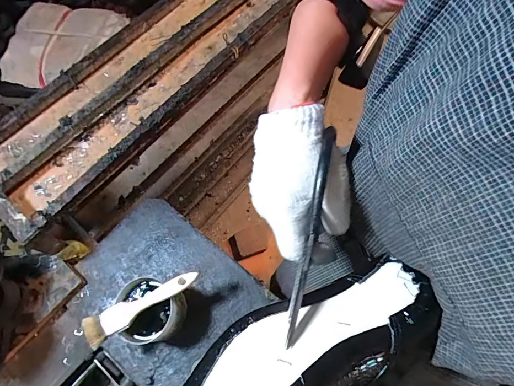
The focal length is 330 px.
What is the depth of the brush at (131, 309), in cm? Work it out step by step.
Opposite edges: (88, 344), (198, 272)
Real size across the view ≈ 18.1 cm
Size in pixels = √((198 - 88)² + (344 - 272)²) = 131 px
Depth = focal length · real size / size in pixels = 330 · 18.1 / 131 = 45.6 cm
